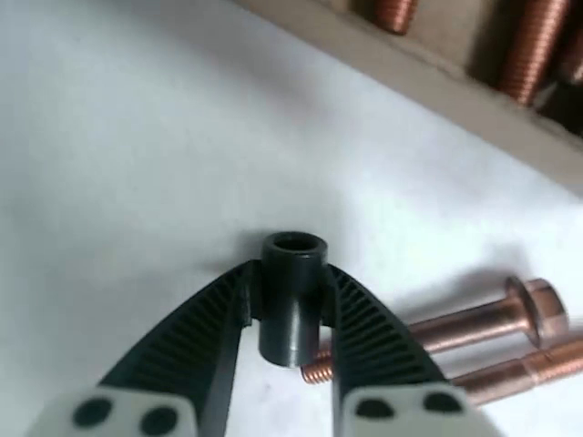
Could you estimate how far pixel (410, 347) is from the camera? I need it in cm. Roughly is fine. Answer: Its depth is about 10 cm.
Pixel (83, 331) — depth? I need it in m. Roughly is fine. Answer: It's 0.14 m away.
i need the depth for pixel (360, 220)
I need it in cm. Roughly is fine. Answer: Estimated at 12 cm.
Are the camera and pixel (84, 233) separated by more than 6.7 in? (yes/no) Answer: no
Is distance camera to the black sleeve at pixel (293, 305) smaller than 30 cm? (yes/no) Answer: yes
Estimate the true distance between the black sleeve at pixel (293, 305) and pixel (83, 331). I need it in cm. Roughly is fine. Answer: My estimate is 7 cm.
